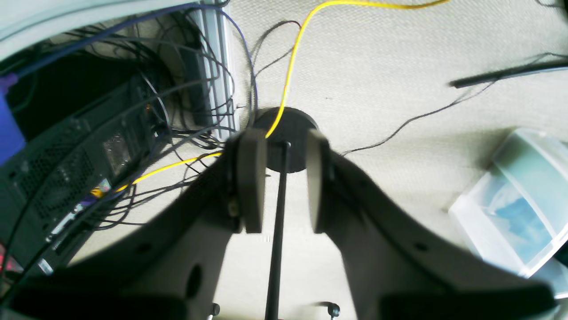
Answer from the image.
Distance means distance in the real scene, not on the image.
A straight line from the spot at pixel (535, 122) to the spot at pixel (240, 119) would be 81 centimeters long.
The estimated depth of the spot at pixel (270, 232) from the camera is 101 centimeters.
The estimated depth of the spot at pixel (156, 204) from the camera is 91 centimeters.
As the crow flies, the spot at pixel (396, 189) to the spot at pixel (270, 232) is 52 centimeters.
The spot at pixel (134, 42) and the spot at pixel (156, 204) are 57 centimeters apart.
